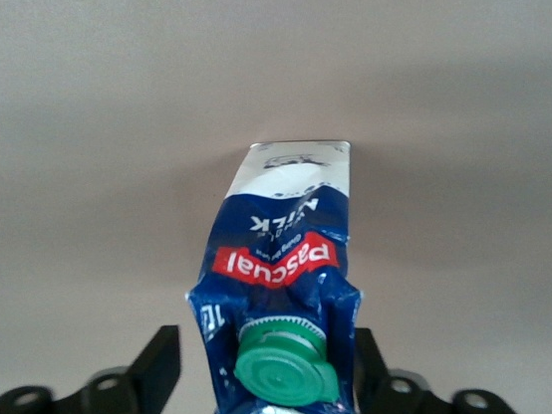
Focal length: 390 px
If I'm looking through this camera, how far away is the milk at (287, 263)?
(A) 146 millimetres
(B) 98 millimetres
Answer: (A) 146 millimetres
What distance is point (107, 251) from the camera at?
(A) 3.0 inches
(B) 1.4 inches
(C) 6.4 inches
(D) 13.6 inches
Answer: (D) 13.6 inches
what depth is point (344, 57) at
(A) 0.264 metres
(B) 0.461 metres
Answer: (A) 0.264 metres
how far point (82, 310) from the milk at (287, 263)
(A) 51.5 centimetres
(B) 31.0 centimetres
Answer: (B) 31.0 centimetres
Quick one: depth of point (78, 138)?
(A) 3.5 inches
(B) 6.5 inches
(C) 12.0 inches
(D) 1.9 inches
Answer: (C) 12.0 inches
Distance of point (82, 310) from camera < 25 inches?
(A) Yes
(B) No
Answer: (A) Yes
